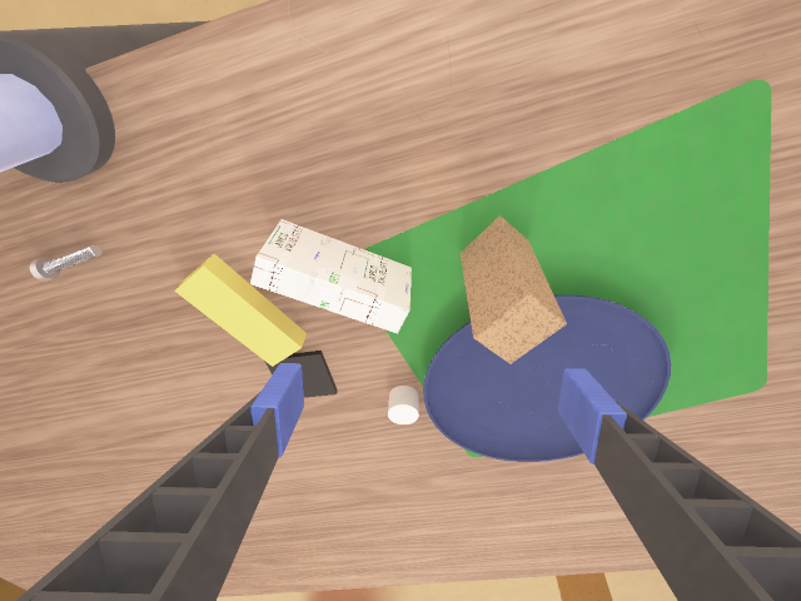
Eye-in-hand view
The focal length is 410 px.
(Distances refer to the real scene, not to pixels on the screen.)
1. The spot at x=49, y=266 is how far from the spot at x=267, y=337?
18.5 centimeters
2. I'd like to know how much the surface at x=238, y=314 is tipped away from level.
0°
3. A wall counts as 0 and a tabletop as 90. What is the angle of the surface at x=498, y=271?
0°
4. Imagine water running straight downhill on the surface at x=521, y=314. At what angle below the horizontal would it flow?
0°
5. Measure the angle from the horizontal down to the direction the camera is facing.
54°
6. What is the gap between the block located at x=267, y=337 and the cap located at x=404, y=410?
10.9 centimeters
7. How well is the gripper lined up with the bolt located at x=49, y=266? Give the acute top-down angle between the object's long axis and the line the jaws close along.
20°
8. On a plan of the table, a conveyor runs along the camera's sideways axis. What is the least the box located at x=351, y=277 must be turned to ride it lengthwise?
22°
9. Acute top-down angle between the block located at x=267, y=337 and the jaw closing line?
51°
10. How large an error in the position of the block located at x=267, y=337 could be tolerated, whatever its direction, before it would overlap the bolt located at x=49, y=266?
6.4 centimeters
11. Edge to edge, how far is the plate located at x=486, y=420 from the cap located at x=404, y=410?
0.8 centimeters
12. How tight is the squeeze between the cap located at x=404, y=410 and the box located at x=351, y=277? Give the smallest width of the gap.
12.1 centimeters
